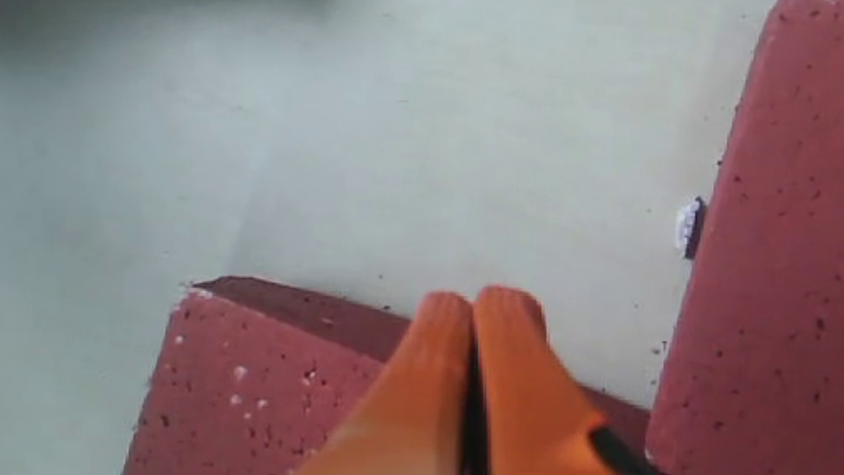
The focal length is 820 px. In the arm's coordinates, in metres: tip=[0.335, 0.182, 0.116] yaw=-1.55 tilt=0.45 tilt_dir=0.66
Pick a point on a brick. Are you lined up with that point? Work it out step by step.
Brick: pixel (841, 375)
Where the gripper would land: (589, 240)
Error right in the image ≈ 0.063 m
Error up in the image ≈ -0.020 m
Image right, in the arm's axes = (cos(yaw), sin(yaw)) = (cos(-1.55), sin(-1.55)) = (0.021, -1.000)
Image up, in the arm's axes = (-sin(yaw), cos(yaw)) = (1.000, 0.021)
Move = error right × image right + error up × image up = 0.063 × (0.021, -1.000) + (-0.020) × (1.000, 0.021) = (-0.019, -0.063) m
New position = tip + move = (0.335, 0.182) + (-0.019, -0.063) = (0.316, 0.119) m
Distance to move = √((-0.019)² + (-0.063)²) = 0.066 m
Lined up (within 0.02 m)? 0.066 ≥ 0.02, so no
